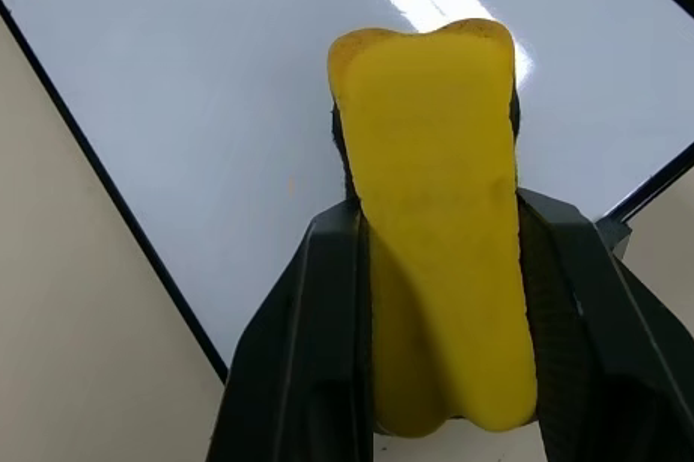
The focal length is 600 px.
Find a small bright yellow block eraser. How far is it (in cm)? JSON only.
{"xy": [423, 101], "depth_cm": 9.1}
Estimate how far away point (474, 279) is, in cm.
8.5
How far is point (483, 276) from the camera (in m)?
0.085
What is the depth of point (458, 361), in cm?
8.1
